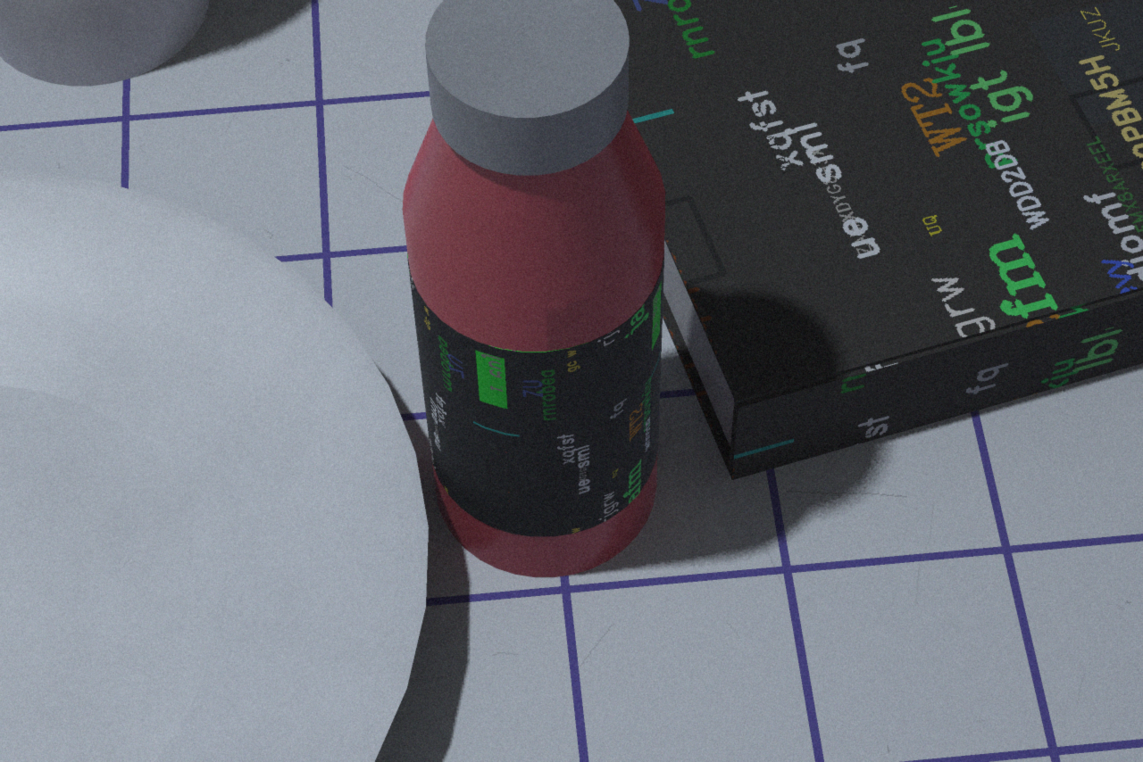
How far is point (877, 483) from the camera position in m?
0.441

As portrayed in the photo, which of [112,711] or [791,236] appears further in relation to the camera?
[791,236]

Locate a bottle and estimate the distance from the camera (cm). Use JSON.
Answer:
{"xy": [537, 284], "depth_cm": 35.8}

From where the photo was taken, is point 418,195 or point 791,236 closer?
point 418,195

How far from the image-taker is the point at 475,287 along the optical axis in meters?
0.360

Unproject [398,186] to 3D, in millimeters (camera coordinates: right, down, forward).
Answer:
(-36, -41, 484)

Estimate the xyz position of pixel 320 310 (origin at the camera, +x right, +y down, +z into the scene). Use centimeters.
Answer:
(-4.8, -1.3, 43.9)

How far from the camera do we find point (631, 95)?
0.463 meters

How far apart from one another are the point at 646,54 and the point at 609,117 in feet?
0.428

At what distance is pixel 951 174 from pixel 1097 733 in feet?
0.366

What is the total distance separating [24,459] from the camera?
17.40 inches

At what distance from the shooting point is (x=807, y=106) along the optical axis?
1.510 feet

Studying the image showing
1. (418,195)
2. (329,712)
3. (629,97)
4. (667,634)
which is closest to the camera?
(418,195)

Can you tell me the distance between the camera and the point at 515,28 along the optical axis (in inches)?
13.48

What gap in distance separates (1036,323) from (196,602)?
16.3 cm

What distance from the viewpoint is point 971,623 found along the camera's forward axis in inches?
16.70

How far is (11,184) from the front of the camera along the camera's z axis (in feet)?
1.503

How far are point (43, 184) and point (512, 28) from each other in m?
0.150
